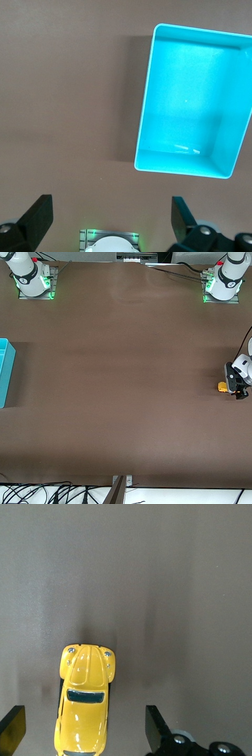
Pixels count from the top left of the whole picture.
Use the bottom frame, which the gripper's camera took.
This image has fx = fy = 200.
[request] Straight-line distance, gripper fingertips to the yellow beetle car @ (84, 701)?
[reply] Around 1.4 cm to the yellow beetle car @ (84, 701).
